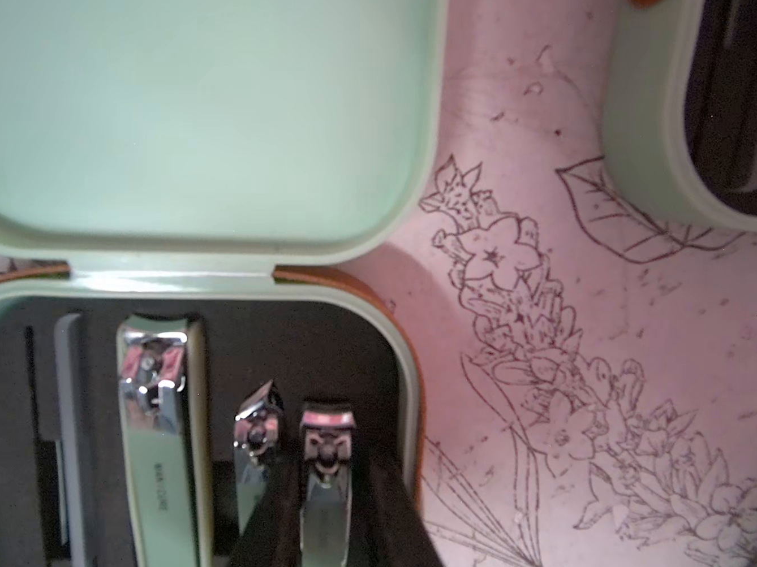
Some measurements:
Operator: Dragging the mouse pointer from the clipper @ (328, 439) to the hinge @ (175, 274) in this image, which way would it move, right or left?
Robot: left
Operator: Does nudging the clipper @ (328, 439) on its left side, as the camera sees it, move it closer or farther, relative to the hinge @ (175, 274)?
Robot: farther
